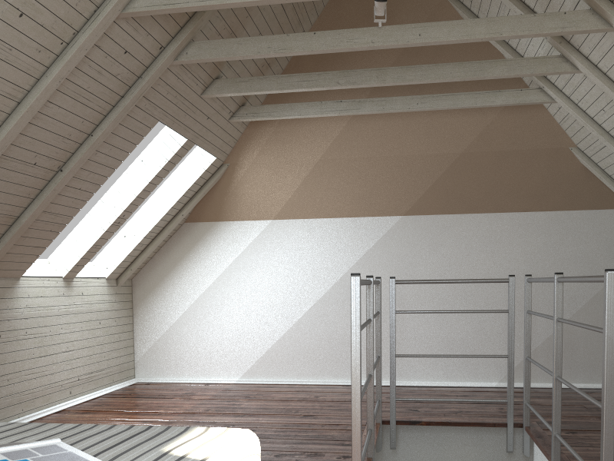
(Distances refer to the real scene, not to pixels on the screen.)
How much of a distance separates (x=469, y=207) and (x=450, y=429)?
1770 mm

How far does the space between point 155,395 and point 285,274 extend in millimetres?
1371

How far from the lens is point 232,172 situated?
204 inches

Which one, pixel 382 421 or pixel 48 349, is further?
pixel 48 349

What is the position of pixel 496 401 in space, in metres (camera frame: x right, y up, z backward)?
(1.06, -0.95, -3.70)

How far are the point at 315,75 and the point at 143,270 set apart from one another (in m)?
2.40

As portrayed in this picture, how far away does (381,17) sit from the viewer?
448 centimetres

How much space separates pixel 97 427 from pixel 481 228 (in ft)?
13.1

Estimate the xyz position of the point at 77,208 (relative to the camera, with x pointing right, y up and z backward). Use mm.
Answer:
(-1301, 122, -3850)

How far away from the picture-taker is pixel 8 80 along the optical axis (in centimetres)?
265

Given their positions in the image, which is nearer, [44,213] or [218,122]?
[44,213]

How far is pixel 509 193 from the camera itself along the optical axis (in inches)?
197

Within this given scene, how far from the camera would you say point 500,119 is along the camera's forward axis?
15.5 feet

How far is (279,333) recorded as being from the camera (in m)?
5.29

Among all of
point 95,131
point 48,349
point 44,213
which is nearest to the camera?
point 95,131

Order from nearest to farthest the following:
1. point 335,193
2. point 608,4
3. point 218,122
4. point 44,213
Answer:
point 608,4 < point 44,213 < point 218,122 < point 335,193

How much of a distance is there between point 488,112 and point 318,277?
1696mm

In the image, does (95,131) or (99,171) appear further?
(99,171)

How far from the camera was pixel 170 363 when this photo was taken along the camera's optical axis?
541 cm

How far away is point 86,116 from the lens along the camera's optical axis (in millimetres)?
3247

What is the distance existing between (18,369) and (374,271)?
2.65 m

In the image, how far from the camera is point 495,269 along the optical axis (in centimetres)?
507

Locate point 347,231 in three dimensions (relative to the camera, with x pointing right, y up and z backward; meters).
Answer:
(0.31, -0.01, -5.27)
